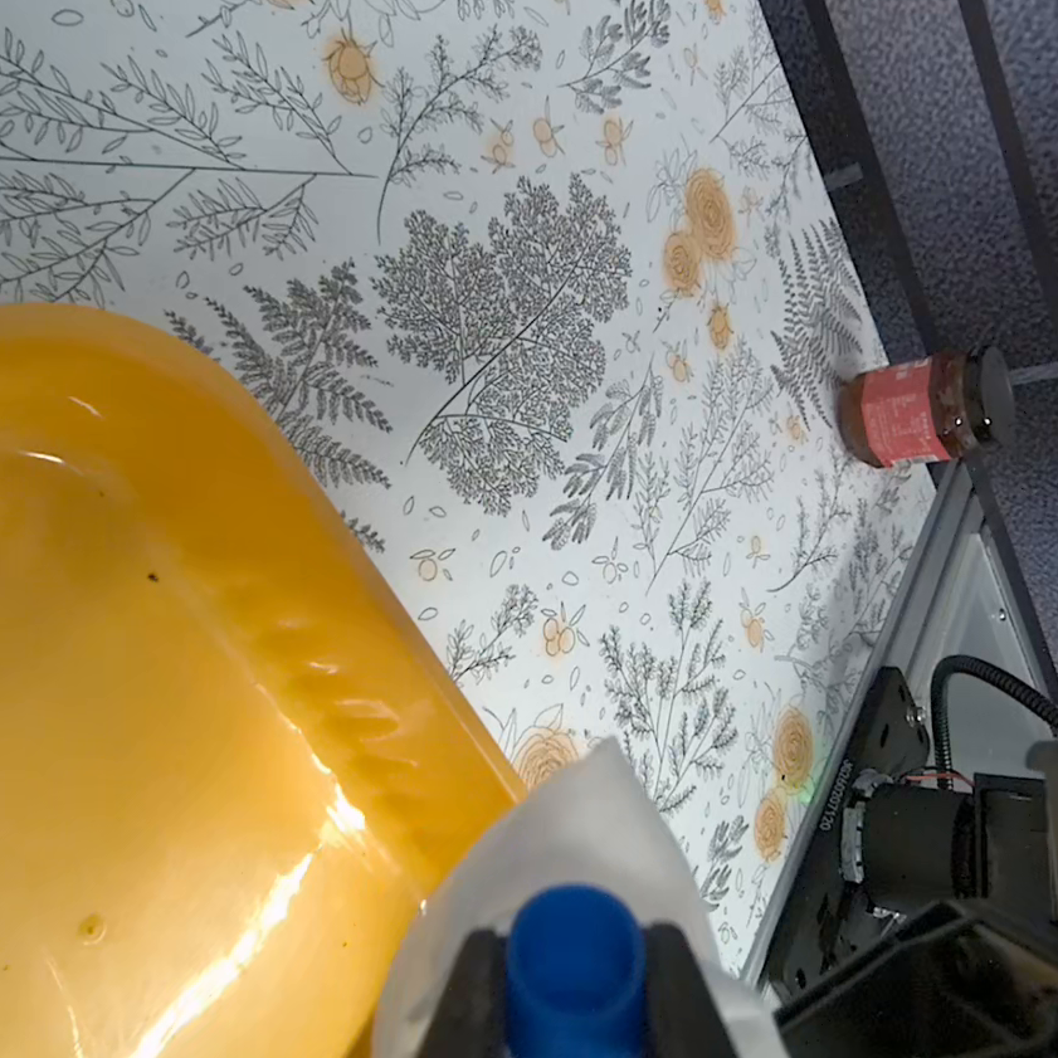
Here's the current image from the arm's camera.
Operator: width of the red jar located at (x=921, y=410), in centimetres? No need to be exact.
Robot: around 5 centimetres
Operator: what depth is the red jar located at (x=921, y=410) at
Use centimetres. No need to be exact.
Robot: around 48 centimetres
